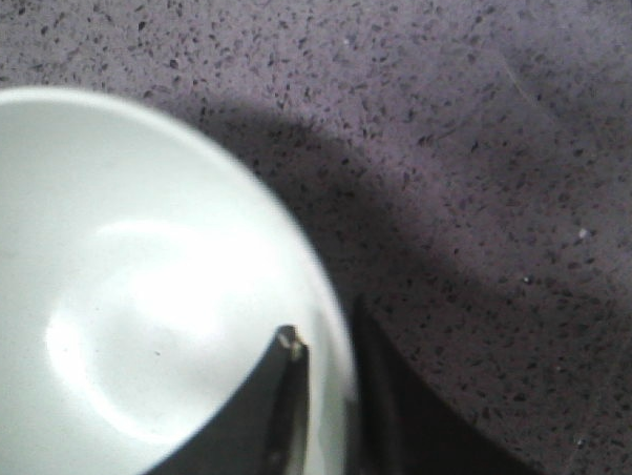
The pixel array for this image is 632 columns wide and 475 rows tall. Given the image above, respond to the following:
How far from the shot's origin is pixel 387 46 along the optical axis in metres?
0.148

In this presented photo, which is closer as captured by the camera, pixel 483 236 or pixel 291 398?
pixel 291 398

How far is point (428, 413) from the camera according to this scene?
0.078 meters

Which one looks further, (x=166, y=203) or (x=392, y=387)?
(x=166, y=203)

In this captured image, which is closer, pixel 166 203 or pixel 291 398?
pixel 291 398

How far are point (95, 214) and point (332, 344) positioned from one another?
8.2 cm

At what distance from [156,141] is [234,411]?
0.258 feet

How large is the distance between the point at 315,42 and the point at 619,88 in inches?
3.38

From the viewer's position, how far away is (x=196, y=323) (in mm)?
150

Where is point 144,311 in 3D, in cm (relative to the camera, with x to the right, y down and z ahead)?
(-5.0, 2.1, 15.1)

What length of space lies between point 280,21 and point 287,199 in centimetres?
5.3

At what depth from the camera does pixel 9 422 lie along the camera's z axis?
152 millimetres

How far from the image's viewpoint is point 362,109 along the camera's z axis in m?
0.149

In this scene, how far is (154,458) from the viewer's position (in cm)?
15.1

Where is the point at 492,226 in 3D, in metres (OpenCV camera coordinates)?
(0.050, -0.003, 0.144)

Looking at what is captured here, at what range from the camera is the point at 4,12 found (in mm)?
163

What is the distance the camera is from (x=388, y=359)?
3.69 inches

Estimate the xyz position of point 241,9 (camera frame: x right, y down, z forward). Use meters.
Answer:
(-0.022, -0.068, 0.153)

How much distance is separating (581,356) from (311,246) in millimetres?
80

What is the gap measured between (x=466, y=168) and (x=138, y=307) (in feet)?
0.337

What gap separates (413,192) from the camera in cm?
14.7
